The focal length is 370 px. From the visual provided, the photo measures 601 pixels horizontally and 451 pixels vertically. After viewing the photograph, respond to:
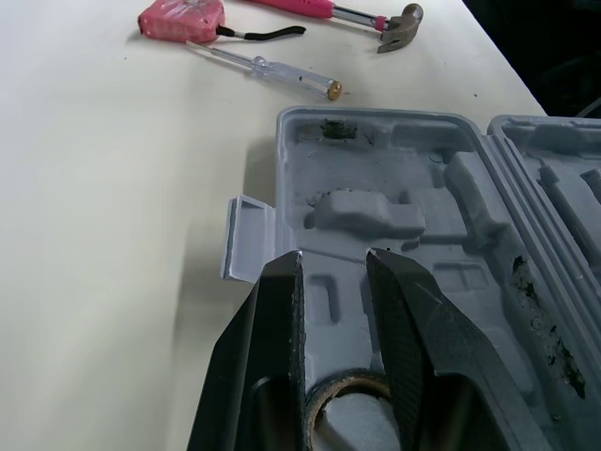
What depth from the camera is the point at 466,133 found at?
0.214m

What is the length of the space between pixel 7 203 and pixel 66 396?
99 mm

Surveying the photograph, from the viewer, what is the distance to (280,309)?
72mm

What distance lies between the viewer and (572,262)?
0.160 meters

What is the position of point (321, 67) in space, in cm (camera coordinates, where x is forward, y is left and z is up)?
(26.9, -1.2, 11.4)

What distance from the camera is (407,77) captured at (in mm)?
273

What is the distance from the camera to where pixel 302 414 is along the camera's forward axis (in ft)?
0.209

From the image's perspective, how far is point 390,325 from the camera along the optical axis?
0.080 m

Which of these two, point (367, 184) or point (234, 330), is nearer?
point (234, 330)

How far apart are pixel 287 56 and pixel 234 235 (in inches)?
7.36

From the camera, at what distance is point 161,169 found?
0.188 m

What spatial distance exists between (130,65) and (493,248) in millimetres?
248

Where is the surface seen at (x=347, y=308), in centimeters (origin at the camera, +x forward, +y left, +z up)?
(14.4, -1.7, -3.3)

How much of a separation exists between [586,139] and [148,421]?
276 millimetres

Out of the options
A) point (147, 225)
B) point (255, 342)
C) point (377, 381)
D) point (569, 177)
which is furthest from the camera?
point (569, 177)

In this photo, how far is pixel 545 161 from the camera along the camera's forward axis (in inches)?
8.59

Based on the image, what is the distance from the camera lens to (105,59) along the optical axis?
9.75 inches

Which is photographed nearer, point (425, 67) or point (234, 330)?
point (234, 330)

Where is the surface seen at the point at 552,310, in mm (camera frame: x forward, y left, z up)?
(147, -99, -35)

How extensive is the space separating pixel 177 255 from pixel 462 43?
30.0 centimetres

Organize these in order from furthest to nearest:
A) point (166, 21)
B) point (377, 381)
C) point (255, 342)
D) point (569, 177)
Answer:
point (166, 21)
point (569, 177)
point (377, 381)
point (255, 342)

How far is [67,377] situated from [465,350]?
129mm

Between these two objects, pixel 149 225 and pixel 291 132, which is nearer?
pixel 149 225
